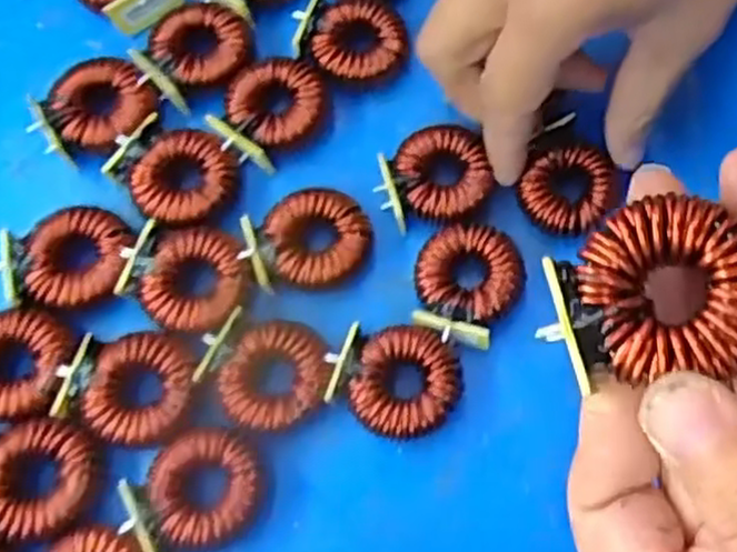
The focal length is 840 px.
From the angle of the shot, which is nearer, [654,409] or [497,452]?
[654,409]

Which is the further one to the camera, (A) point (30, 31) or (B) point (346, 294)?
(A) point (30, 31)

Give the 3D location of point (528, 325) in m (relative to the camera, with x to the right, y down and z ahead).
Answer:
(0.055, 0.017, 0.282)

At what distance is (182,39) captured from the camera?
323 millimetres

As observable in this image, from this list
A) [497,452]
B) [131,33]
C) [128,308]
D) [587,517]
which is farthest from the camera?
[131,33]

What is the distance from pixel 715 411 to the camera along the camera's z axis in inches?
5.29

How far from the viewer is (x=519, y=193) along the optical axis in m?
0.285

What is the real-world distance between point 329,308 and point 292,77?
0.280ft

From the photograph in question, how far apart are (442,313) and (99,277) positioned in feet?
0.374

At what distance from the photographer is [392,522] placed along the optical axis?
0.887ft

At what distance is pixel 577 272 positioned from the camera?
153 millimetres

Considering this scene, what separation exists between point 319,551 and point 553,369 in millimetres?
93

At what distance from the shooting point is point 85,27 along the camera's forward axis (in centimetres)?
34.3

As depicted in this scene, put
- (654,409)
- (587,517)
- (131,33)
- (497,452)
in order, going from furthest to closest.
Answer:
(131,33), (497,452), (587,517), (654,409)

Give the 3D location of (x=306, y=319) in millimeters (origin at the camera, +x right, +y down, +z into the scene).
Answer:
(-20, 15, 298)

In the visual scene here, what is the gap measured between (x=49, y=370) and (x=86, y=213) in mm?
54

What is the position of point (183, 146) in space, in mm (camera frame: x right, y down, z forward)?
(-63, -46, 307)

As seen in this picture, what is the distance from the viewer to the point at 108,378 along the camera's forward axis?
0.282m

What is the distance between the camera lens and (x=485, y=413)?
279 mm

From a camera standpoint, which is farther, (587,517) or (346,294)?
(346,294)

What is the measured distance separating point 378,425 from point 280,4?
0.169 meters

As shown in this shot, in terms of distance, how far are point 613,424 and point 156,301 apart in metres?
0.172

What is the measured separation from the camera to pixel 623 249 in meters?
0.150
